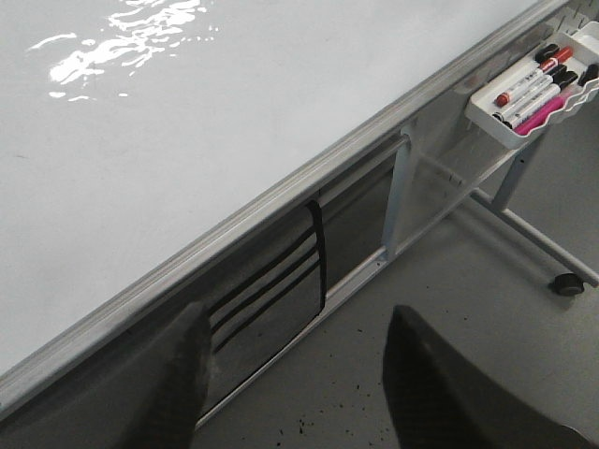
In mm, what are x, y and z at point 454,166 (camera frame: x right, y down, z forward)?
(235, -59, 706)

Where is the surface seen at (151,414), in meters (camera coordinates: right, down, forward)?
(-0.022, 0.031, 0.070)

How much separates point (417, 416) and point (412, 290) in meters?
1.129

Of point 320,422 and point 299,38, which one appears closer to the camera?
point 299,38

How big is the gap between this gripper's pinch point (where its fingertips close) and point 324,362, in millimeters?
1024

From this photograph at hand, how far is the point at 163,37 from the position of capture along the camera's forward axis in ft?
0.943

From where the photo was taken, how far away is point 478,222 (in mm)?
1273

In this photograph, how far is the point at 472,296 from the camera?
116.0 cm

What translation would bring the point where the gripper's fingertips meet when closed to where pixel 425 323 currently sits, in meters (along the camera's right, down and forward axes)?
(0.027, -0.008, -0.016)

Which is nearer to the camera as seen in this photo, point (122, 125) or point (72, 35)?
point (72, 35)

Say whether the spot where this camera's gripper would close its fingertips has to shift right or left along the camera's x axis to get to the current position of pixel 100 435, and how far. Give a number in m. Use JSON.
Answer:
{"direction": "left", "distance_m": 0.026}

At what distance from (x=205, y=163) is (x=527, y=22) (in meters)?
0.342

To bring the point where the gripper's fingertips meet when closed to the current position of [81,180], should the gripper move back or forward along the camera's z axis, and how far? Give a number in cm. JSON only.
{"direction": "forward", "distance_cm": 16.3}

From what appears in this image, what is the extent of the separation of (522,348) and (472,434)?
1168 mm

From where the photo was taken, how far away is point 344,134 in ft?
1.216

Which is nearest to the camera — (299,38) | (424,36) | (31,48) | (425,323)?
(425,323)

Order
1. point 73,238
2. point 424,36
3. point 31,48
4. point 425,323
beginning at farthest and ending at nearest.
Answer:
point 424,36 → point 73,238 → point 31,48 → point 425,323

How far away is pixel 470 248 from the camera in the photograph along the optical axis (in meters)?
1.232

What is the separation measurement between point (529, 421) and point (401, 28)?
0.357 meters

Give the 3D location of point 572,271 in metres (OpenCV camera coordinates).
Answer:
(0.663, 0.160, 1.134)

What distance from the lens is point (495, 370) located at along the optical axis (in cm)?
105.8

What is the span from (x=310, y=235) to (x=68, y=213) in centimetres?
26.2

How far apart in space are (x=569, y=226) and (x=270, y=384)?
0.884 meters

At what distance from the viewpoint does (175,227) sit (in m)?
0.315

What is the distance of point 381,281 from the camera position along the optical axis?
1193 mm

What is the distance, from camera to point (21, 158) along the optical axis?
0.262 metres

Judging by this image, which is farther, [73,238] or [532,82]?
[532,82]
